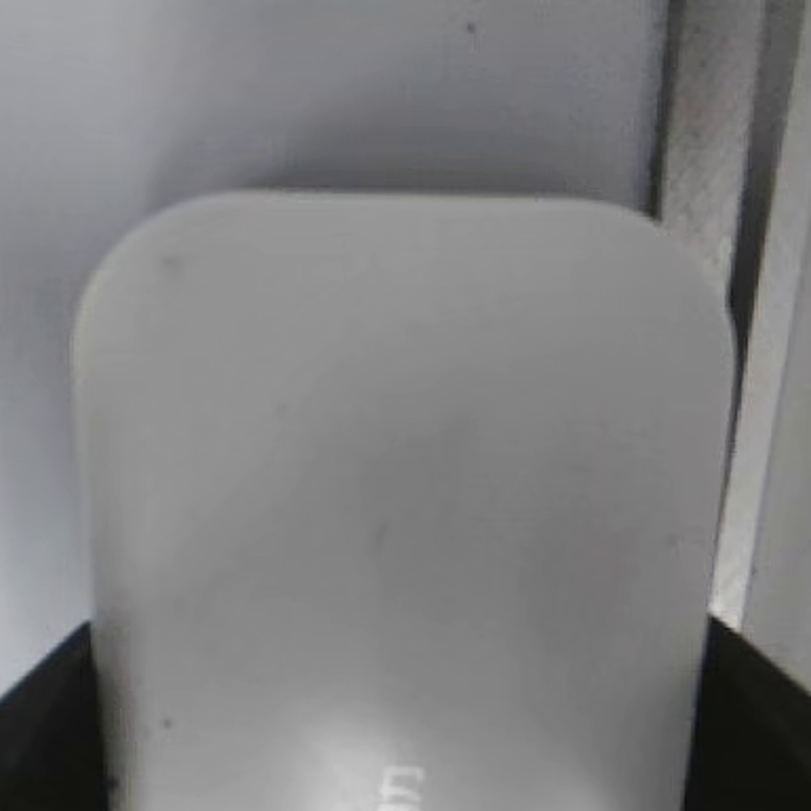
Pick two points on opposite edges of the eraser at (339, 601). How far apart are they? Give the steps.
Actual size ≈ 5.8 cm
Opposite edges: (95, 601), (704, 601)
Size in pixels = 704 - 95 = 609 px
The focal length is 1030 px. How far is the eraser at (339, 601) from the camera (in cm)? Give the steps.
Depth = focal length * actual size / size in pixels = 1030 * 5.8 / 609 = 9.8 cm
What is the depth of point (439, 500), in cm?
9.4
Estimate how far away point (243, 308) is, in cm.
8.9
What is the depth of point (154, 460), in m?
0.093
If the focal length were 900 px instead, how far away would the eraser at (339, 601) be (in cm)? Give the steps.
Depth = focal length * actual size / size in pixels = 900 * 5.8 / 609 = 8.6 cm
